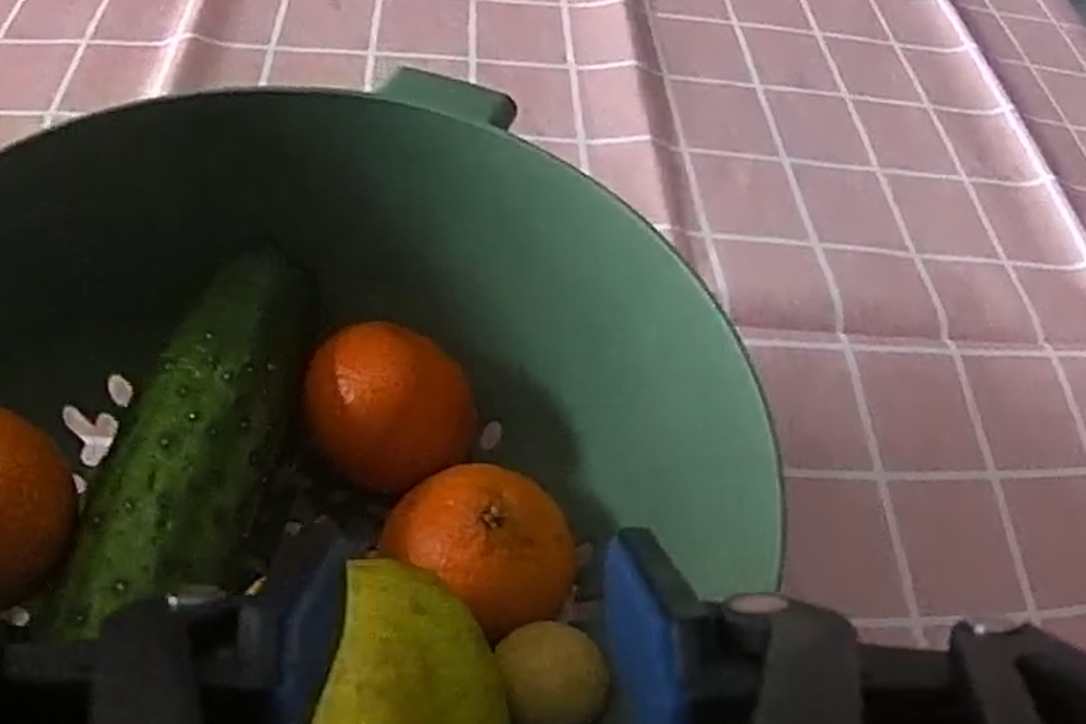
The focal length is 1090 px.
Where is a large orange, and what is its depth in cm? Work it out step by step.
Position in the image: (482, 530)
Edge pixels: (421, 484), (564, 605)
Span in the image = √((564 − 421)² + (605 − 484)²) = 187 px
Actual span ≈ 4.1 cm
Distance from the camera = focal length × actual span / span in the image = 1090 × 4.1 / 187 = 23.9 cm
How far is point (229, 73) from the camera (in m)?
0.394
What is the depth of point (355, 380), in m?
0.246
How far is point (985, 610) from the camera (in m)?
0.262
